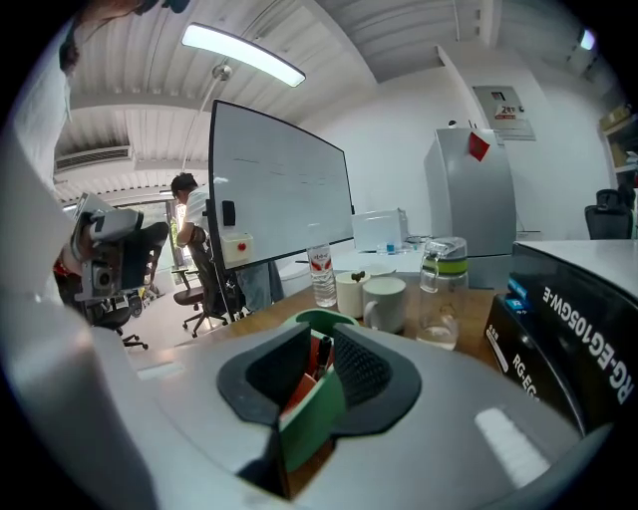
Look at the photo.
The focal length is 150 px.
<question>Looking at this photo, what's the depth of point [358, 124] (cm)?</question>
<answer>Around 158.4 centimeters.</answer>
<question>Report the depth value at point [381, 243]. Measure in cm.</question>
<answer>It's roughly 90.0 centimeters from the lens.</answer>
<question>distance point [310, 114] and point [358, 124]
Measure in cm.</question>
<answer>Approximately 98.7 centimeters.</answer>
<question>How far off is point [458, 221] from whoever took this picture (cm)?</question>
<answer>74.7 centimeters or so.</answer>
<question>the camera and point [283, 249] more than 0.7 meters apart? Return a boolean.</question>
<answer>true</answer>
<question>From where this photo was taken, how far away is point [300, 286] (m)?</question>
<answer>It's roughly 2.096 meters from the lens.</answer>
